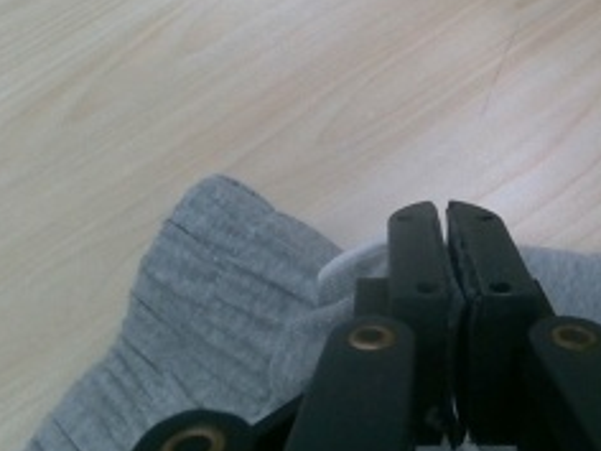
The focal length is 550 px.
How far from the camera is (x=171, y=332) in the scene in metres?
0.190

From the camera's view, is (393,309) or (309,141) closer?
(393,309)

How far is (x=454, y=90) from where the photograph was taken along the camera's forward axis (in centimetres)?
20.7

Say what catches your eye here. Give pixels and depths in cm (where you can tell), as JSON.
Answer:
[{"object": "white cord", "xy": [350, 258]}, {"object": "ribbed hem", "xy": [179, 291], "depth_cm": 19.2}]

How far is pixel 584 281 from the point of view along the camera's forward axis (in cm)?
17.0

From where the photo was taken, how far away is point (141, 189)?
0.213 meters

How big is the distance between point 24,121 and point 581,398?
22.8 cm

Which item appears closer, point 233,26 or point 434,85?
point 434,85

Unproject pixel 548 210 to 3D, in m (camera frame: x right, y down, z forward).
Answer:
(0.088, -0.005, 0.186)

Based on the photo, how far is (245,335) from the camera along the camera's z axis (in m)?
0.182

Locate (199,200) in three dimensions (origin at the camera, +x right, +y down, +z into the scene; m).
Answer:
(-0.035, -0.009, 0.205)

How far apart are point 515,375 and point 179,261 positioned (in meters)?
0.139

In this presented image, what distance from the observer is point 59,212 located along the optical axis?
215 mm

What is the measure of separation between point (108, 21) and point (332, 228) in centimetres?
13.1

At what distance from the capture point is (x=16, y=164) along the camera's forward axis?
8.85 inches

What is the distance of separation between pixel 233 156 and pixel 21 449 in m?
0.117

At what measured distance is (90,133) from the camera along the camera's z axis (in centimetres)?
22.4

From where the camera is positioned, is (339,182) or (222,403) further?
(339,182)
